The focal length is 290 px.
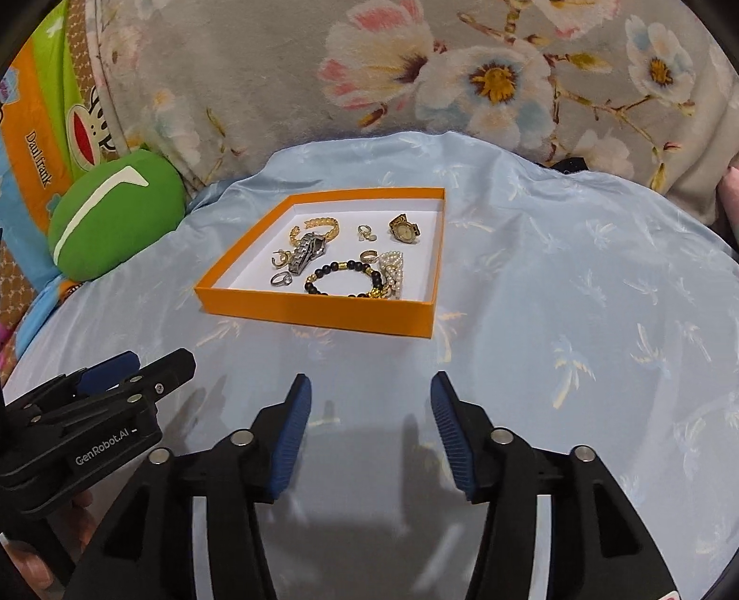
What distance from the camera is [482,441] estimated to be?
0.074 meters

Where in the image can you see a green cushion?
(116, 213)

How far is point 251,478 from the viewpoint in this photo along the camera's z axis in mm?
62

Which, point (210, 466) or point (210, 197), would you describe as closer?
point (210, 466)

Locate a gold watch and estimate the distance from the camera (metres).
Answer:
(403, 230), 0.282 metres

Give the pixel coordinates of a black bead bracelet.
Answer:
(342, 276)

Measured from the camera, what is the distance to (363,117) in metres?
0.398

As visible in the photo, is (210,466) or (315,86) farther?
(315,86)

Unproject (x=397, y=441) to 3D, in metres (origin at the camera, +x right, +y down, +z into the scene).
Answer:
(0.014, 0.073, 0.139)

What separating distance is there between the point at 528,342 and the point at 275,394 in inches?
6.66

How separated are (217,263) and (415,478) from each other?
0.249 m

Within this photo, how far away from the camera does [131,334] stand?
23.6cm

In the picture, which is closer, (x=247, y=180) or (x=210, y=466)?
(x=210, y=466)

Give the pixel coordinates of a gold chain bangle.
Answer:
(321, 222)

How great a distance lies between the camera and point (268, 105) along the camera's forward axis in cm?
39.2

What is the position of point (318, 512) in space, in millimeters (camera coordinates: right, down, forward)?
(-25, 102, 112)

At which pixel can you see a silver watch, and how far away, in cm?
(307,254), 27.9 cm

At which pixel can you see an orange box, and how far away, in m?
(317,316), 0.205 m

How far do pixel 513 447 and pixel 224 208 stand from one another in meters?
0.504

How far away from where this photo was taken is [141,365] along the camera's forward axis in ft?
0.657

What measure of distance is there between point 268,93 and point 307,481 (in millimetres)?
518

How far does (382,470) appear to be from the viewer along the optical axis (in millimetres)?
127

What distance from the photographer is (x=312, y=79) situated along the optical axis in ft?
1.156
